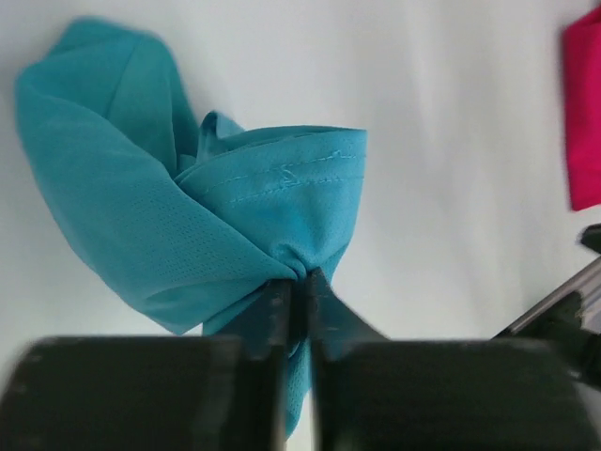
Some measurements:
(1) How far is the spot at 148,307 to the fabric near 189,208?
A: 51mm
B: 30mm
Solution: A
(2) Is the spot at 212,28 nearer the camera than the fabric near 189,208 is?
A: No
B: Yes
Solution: A
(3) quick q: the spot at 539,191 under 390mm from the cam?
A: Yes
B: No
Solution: B
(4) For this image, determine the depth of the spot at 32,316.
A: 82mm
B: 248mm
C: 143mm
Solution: B
